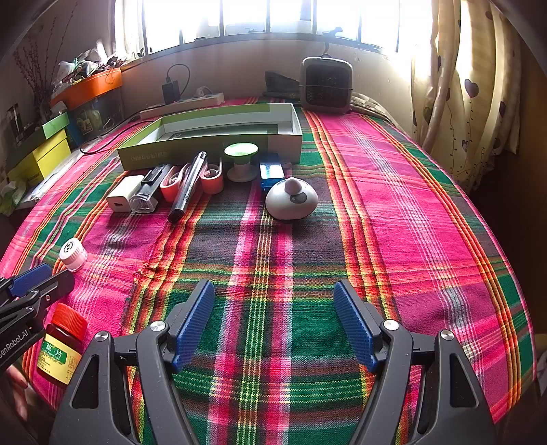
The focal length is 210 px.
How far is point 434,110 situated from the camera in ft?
1.156

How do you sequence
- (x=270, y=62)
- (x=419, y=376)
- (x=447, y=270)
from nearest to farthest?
1. (x=419, y=376)
2. (x=447, y=270)
3. (x=270, y=62)

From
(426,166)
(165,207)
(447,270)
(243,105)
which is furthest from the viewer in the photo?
(243,105)

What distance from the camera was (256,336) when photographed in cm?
10.3

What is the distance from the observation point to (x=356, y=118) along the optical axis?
15.69 inches

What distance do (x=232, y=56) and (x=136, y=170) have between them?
497 mm

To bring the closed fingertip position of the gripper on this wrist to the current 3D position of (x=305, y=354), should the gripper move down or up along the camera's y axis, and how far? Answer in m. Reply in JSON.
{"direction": "down", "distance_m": 0.029}

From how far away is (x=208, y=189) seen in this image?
0.188m

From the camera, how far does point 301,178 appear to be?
20.7 centimetres

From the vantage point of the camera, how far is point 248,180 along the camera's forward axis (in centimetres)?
20.6

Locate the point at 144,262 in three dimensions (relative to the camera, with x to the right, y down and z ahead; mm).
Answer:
(-96, 24, 136)

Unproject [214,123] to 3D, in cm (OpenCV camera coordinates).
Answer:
(-10.0, -18.4, 32.3)

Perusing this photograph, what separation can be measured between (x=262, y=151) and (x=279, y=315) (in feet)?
0.567

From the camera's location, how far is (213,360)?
3.64 inches

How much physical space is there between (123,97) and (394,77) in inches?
36.66

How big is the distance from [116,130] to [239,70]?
419mm

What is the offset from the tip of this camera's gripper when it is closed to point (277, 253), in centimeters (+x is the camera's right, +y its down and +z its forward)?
(0.3, -2.0, 1.3)

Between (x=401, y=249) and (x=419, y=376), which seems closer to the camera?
(x=419, y=376)

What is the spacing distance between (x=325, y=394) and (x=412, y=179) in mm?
250

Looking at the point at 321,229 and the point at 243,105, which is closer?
the point at 321,229

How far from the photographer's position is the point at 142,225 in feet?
0.536

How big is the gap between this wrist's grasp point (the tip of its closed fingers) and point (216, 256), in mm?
45

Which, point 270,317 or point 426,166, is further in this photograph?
point 426,166

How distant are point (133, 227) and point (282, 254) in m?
0.136

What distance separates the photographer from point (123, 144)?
218 mm

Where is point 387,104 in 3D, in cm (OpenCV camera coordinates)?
(37.3, -40.6, 52.2)

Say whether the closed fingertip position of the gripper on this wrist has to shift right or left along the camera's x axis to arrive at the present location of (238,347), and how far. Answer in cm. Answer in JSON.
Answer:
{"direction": "left", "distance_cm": 1.9}
